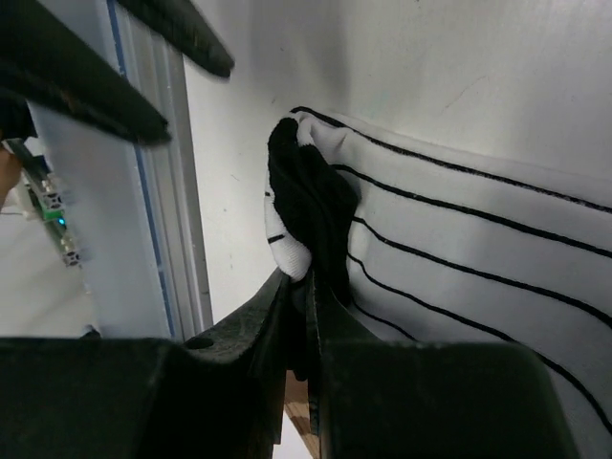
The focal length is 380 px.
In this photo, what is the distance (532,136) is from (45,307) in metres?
1.183

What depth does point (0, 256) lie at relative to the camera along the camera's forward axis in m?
1.002

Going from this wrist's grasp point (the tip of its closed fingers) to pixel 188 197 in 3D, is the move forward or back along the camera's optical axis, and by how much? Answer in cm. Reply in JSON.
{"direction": "forward", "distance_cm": 9.4}

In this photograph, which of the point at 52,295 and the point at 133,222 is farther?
the point at 52,295

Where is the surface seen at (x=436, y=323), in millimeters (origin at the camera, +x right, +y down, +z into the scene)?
(39, 31, 120)

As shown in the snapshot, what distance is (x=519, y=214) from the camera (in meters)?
0.093

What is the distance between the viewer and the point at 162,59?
8.29 inches

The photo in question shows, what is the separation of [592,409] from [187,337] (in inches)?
12.07

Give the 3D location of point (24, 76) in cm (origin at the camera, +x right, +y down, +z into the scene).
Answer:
(-5.3, -2.8, 6.8)

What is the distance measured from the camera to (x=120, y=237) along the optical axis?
1.337 ft

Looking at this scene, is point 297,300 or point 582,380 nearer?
point 582,380

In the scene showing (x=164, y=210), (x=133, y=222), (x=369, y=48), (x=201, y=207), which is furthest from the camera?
(x=133, y=222)

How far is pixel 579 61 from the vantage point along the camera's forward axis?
76mm

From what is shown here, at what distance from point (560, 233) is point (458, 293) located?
3.3 centimetres

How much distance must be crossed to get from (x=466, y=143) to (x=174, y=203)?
0.698 ft

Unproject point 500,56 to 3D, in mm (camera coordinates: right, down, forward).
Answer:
(43, -40, 86)

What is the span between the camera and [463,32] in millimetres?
91

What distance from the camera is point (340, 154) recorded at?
0.127 m

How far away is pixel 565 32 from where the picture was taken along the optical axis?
0.076m

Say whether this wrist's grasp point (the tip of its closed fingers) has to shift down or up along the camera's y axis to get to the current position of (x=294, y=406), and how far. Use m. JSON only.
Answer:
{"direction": "down", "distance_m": 0.079}

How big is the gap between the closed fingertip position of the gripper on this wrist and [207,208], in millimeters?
104

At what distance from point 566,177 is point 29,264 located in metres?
1.259

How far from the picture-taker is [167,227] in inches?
11.19

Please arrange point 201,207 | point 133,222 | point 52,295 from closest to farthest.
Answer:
point 201,207
point 133,222
point 52,295

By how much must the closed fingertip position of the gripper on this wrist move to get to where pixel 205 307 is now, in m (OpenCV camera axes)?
(-0.077, 0.042, 0.136)

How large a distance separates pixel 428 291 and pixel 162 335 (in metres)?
0.348

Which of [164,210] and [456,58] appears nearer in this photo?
[456,58]
